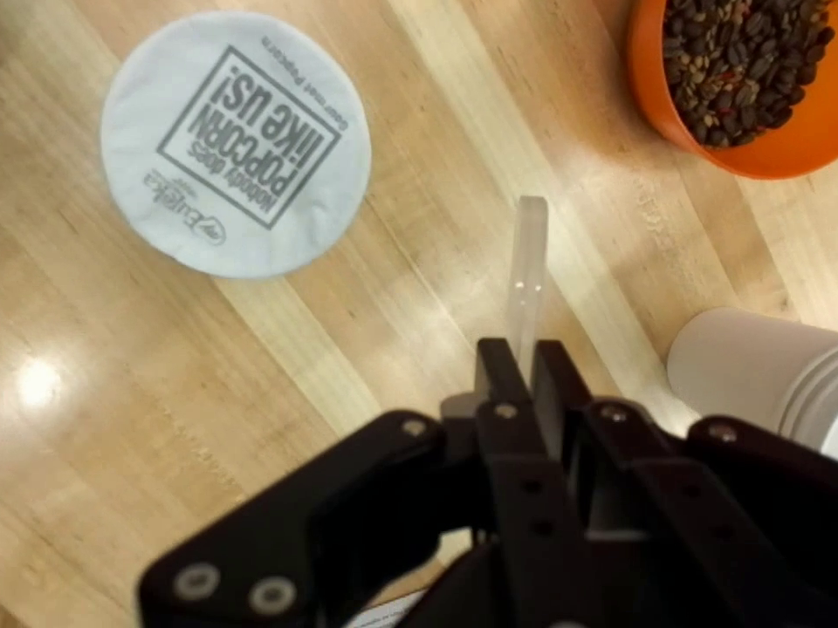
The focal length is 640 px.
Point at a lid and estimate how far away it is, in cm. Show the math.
Position in the image: (236, 138)
Edges: (101, 145), (369, 145)
Span in pixels = 369 - 101 = 268 px
True span ≈ 7.5 cm
Depth = focal length * true span / span in pixels = 640 * 7.5 / 268 = 17.9 cm
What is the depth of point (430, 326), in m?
0.311
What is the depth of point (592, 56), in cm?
29.1
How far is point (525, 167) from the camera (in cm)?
29.9
